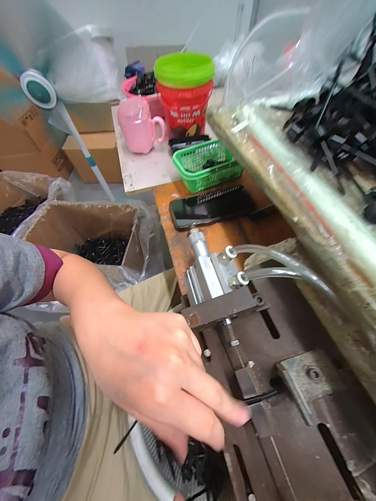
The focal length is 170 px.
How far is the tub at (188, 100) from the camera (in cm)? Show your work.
Endpoints: (184, 51), (184, 136)
Actual span ≈ 22.2 cm
Apparent span = 136 - 51 = 85 px
Distance = focal length · actual span / apparent span = 170 · 22.2 / 85 = 44.4 cm
